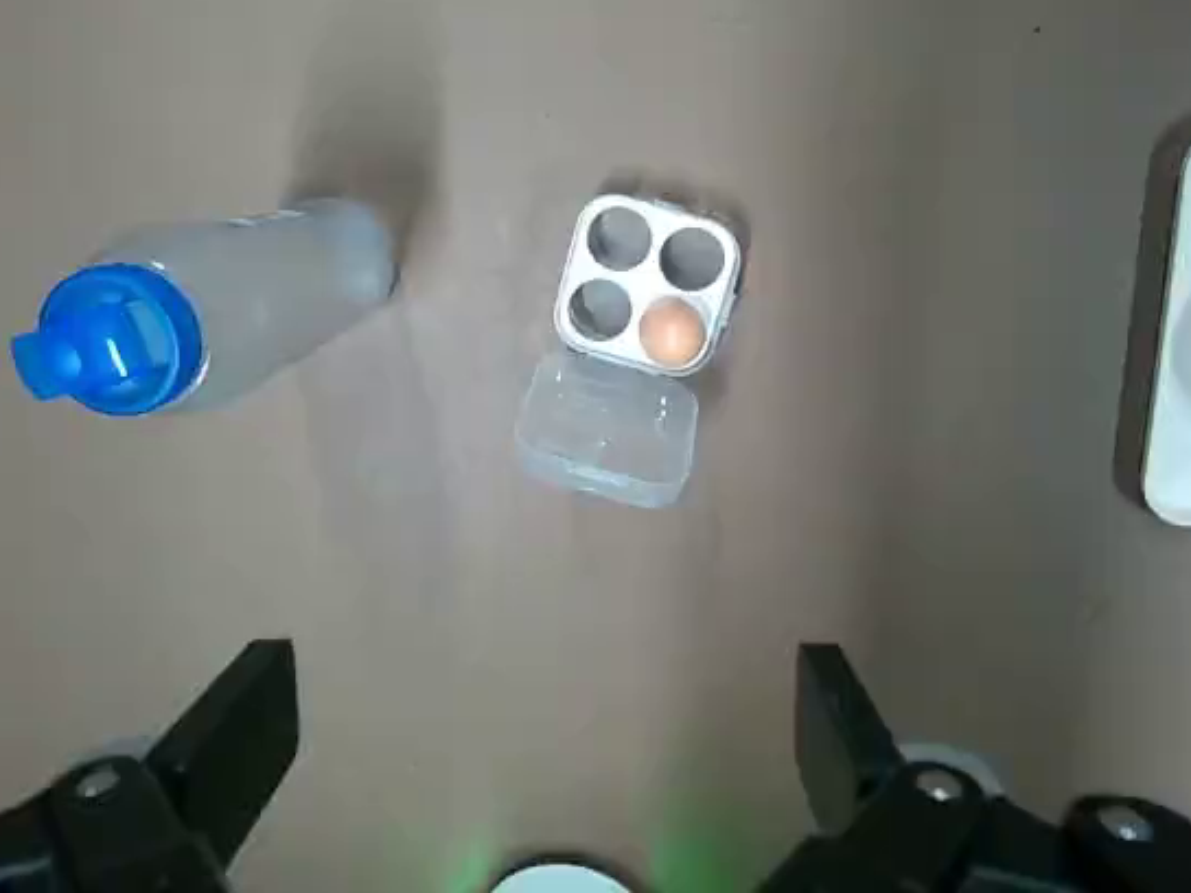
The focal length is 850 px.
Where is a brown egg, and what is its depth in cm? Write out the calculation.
Location: (673, 329)
Opposite edges: (648, 308), (696, 356)
Apparent size = √((696 − 648)² + (356 − 308)²) = 68 px
Physical size ≈ 4.2 cm
Depth = focal length × physical size / apparent size = 850 × 4.2 / 68 = 52.5 cm
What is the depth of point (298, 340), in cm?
44.3
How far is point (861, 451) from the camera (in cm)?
58.1
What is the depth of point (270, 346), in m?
0.41
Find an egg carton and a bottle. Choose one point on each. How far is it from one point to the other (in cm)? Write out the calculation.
Egg carton: pixel (640, 252), depth ≈ 53.8 cm
Bottle: pixel (182, 314), depth ≈ 34.8 cm
Gap in the image plane ≈ 20.5 cm
Depth gap = 53.8 − 34.8 = 19.0 cm
Total distance = √(gap in the image plane² + depth gap²) = √(20.5² + 19.0²) = 28.0 cm
